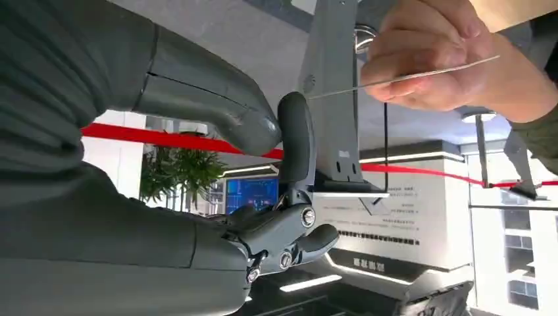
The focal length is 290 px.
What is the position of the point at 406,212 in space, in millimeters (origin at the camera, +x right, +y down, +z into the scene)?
(2197, 923, 4929)

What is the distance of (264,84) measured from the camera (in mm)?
2684

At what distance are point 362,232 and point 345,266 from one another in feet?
2.69

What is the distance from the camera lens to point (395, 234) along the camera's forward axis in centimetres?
504.2

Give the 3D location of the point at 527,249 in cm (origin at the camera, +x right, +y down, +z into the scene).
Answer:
(405.6, 146.5, 461.9)

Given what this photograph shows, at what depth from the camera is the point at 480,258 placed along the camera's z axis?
16.501ft

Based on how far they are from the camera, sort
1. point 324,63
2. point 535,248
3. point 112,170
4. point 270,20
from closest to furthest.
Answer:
point 324,63
point 270,20
point 112,170
point 535,248

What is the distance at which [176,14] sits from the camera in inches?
65.47

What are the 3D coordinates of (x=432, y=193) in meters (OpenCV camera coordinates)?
(2.506, 0.559, 4.647)

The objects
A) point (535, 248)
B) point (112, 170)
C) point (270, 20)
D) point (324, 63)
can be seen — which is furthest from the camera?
point (535, 248)

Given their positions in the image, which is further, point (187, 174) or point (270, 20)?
point (187, 174)

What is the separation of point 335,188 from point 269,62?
1432 mm

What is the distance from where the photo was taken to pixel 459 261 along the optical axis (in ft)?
15.11

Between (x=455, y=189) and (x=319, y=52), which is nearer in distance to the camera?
(x=319, y=52)

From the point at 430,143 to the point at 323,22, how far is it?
4241 mm

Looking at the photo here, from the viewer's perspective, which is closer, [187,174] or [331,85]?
[331,85]

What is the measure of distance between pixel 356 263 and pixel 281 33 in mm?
4948

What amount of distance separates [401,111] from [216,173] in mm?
2251

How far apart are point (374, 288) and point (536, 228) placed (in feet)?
9.16

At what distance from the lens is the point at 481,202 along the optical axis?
511.5 centimetres

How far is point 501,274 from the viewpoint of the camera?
4.81 m

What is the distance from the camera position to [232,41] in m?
1.95

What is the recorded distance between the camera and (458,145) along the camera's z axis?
500.3 cm
